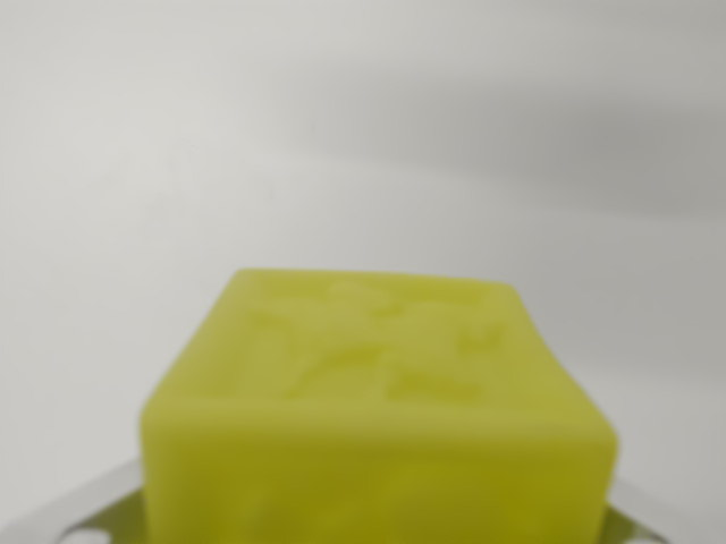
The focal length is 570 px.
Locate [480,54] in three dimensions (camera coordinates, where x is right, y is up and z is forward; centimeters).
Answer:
(6.3, 12.6, 33.2)

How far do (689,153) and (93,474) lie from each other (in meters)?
0.448

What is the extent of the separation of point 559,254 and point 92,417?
334 mm

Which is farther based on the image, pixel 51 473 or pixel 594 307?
pixel 51 473

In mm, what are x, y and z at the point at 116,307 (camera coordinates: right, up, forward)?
(-168, -22, 379)

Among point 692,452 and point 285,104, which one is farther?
point 692,452

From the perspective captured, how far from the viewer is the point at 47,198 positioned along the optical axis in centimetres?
36.2

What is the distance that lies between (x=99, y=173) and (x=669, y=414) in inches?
15.94

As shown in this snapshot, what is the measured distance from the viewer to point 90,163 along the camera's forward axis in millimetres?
355

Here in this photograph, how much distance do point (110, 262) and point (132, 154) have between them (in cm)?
7.1

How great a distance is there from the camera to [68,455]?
41.0 centimetres

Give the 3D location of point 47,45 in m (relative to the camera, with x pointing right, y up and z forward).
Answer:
(-0.190, 0.134, 0.339)

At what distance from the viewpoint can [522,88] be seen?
1.106ft

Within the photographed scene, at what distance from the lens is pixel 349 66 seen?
335 millimetres

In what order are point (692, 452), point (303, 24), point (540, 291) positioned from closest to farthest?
1. point (303, 24)
2. point (540, 291)
3. point (692, 452)

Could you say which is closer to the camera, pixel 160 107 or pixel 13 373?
pixel 160 107

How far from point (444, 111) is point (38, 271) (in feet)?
0.912

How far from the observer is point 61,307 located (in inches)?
14.99

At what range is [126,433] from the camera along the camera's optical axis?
404mm

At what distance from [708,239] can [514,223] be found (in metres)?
0.121

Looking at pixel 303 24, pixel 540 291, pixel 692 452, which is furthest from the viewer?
pixel 692 452

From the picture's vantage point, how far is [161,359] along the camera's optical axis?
1.274ft

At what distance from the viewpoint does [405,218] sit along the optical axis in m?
0.360
